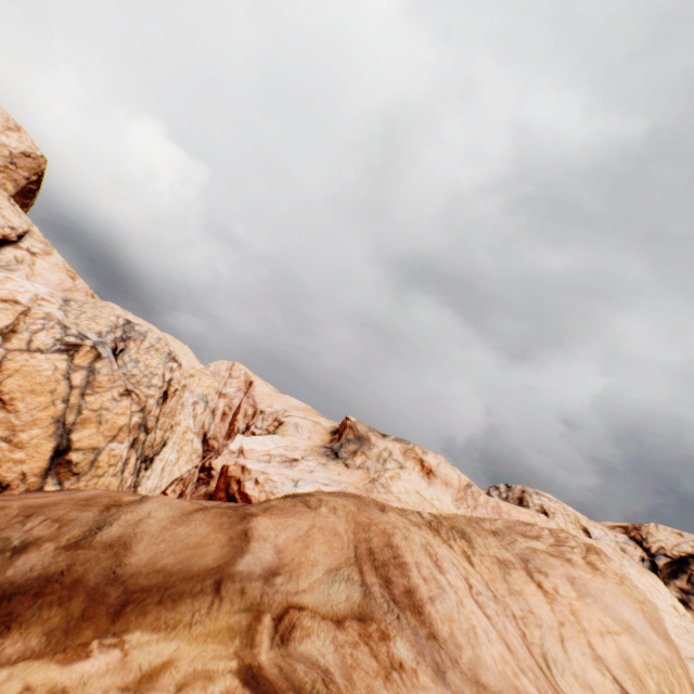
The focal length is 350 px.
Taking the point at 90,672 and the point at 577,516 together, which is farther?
the point at 577,516

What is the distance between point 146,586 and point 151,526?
35.9 inches

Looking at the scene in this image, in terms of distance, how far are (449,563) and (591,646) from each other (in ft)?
8.60

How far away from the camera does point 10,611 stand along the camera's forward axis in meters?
3.42

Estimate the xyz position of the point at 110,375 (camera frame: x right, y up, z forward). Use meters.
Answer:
(-19.16, -2.32, 28.06)

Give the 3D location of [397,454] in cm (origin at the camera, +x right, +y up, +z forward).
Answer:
(550, -1177, 3784)

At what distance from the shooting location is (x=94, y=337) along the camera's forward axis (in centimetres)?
2788

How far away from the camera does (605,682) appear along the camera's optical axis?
18.6ft

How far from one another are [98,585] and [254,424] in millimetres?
39630

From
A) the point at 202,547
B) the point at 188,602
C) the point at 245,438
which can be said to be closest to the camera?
the point at 188,602

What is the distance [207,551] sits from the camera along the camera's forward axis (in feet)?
14.7

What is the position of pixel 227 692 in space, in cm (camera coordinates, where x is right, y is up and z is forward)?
(-122, -353, 354)

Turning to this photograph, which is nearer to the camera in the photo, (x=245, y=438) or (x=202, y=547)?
(x=202, y=547)

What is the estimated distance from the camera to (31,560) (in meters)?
3.83

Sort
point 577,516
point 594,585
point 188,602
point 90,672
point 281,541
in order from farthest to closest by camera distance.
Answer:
point 577,516, point 594,585, point 281,541, point 188,602, point 90,672

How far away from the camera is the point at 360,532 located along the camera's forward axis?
6.60 metres

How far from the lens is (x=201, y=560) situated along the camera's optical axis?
14.4 ft

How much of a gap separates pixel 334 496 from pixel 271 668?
4050 millimetres

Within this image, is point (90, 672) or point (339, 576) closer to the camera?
point (90, 672)

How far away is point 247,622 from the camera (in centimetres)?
416

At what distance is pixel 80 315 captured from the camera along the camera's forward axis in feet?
93.8

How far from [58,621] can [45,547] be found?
909 mm

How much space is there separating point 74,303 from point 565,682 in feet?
121
